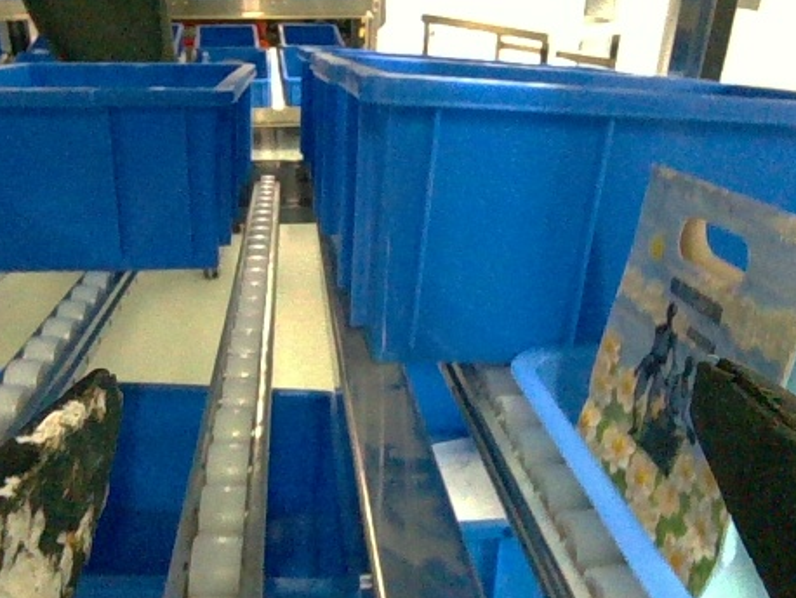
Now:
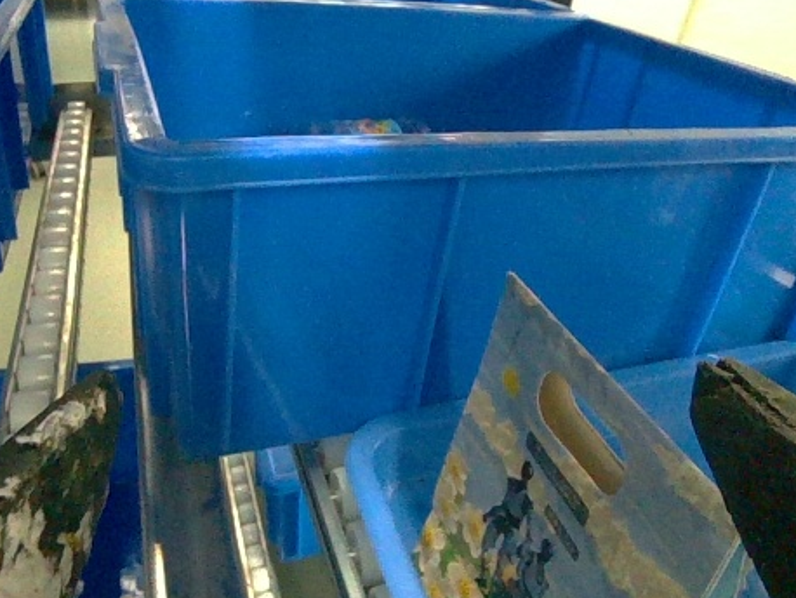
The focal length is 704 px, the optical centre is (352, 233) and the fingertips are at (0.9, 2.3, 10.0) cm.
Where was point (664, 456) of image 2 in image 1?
[776, 223]
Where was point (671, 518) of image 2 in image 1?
[784, 265]
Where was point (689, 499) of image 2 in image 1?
out of view
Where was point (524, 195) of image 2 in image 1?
[663, 139]
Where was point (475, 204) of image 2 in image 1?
[623, 142]
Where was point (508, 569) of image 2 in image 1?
[657, 403]
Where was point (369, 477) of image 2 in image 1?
[532, 377]
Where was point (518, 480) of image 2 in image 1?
[664, 324]
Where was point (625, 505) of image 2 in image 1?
[750, 281]
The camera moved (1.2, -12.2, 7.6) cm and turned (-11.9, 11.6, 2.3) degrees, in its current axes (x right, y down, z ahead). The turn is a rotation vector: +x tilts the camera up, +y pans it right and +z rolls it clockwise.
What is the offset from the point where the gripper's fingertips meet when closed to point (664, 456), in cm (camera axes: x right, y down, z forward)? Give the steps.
Match in image 1: (776, 223)
Lens distortion: small
Corrected for the turn = (776, 223) rotated by (11.9, -11.6, -2.3) degrees = (605, 68)
Parallax in y = 68 - 456 = -388 px
Pixels from centre = 68 - 233 = -165 px
Depth = (focal length × move down - pixels from centre × move ahead) / parallax = (704 × (-12.2) - (-165) × 7.6) / (-388) = (-8588.8 - (-1254)) / (-388) = -7334.8 / (-388) = 18.9 cm
Right of the camera = (x - centre x) × depth / focal length = (664 - 352) × 18.9 / 704 = 8.4 cm
Down from the camera = (y - centre y) × depth / focal length = (456 - 233) × 18.9 / 704 = 6.0 cm
Offset = (right, down, depth) - fingertips = (8.4, 6.0, 18.9) - (0.9, 2.3, 10.0) = (7.5, 3.7, 8.9) cm
Would closing now pinch that exact spot? no
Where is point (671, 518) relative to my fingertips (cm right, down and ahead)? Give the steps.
Match in image 1: (784, 265)
Lens distortion: small
Corrected for the turn = (784, 265) rotated by (11.9, -11.6, -2.3) degrees = (609, 108)
Parallax in y = 108 - 518 = -410 px
Pixels from centre = 108 - 233 = -125 px
Depth = (focal length × move down - pixels from centre × move ahead) / parallax = (704 × (-12.2) - (-125) × 7.6) / (-410) = (-8588.8 - (-950)) / (-410) = -7638.8 / (-410) = 18.6 cm
Right of the camera = (x - centre x) × depth / focal length = (671 - 352) × 18.6 / 704 = 8.4 cm
Down from the camera = (y - centre y) × depth / focal length = (518 - 233) × 18.6 / 704 = 7.5 cm
Offset = (right, down, depth) - fingertips = (8.4, 7.5, 18.6) - (0.9, 2.3, 10.0) = (7.5, 5.2, 8.6) cm
Would closing now pinch that exact spot? no
